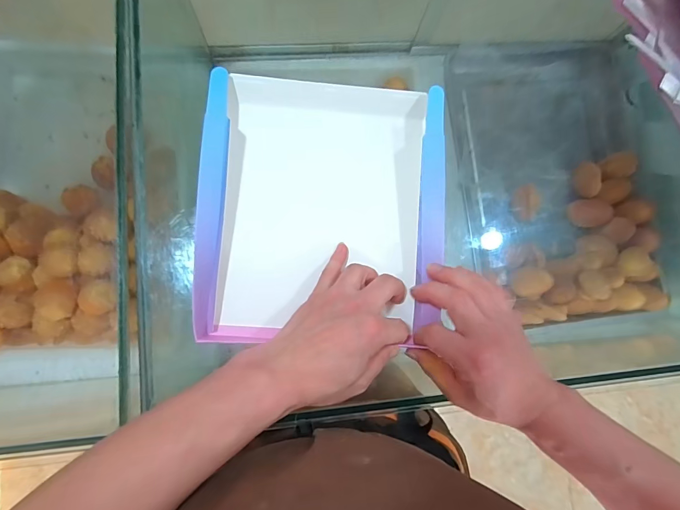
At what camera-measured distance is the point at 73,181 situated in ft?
2.412

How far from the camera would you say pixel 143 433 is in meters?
0.249

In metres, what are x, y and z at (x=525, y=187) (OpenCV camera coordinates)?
(0.375, -0.135, 0.734)

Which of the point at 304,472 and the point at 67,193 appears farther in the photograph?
the point at 67,193

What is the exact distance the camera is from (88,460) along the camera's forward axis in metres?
0.240

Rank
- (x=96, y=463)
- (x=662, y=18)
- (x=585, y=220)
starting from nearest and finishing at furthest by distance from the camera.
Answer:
1. (x=96, y=463)
2. (x=662, y=18)
3. (x=585, y=220)

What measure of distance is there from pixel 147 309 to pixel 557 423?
0.391 meters

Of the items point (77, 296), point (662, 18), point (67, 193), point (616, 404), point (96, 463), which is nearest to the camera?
point (96, 463)

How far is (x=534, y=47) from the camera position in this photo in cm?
80.2

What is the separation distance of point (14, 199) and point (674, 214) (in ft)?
4.111

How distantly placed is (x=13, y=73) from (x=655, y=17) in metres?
1.003

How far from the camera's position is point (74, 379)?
2.211 ft

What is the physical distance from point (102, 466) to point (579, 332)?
0.780 m

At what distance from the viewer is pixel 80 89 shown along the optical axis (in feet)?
2.477

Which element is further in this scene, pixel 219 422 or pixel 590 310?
pixel 590 310

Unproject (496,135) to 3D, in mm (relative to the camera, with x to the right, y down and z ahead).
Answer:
(342, -260, 795)

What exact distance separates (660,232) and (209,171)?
0.888 metres

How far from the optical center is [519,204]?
75.0cm

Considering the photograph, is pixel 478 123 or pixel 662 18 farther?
pixel 478 123

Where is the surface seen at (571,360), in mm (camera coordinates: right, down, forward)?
(440, 201, 694)

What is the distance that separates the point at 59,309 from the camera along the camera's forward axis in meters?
0.558

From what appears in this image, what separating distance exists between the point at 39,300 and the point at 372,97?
1.843ft

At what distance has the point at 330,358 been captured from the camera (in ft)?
0.935
